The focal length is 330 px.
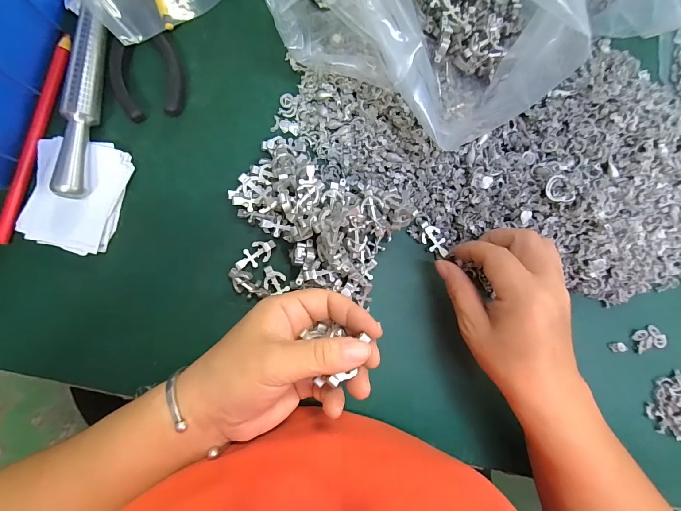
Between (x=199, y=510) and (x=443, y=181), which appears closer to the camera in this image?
(x=199, y=510)

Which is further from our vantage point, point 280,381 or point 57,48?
point 57,48

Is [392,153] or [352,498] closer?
[352,498]

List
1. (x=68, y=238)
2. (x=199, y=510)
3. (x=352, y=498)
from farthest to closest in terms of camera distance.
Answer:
(x=68, y=238) > (x=352, y=498) > (x=199, y=510)

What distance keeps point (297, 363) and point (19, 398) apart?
1.166 m

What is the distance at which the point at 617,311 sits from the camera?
312mm

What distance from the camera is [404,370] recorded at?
0.288 m

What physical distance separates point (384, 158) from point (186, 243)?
18.0 cm

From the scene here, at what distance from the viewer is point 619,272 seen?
0.956ft

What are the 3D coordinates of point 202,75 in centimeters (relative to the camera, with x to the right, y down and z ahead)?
(-11.6, -15.2, 28.0)

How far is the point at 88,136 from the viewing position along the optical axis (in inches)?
10.02

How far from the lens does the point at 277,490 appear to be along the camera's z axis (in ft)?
0.592

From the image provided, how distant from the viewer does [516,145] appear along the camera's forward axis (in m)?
0.289

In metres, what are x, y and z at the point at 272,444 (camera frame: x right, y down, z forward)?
(-0.043, 0.118, 0.208)

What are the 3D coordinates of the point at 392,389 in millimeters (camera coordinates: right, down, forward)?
(44, 114, 282)

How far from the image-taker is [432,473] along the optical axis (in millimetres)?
210

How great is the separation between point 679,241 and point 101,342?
51.0cm

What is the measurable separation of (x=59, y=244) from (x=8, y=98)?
0.110 m

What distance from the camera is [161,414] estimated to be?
0.185 metres

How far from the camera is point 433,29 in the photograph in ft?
0.933

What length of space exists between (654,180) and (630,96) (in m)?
0.072

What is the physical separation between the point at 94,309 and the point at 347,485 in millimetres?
235

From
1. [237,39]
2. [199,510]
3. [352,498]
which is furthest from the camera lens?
[237,39]
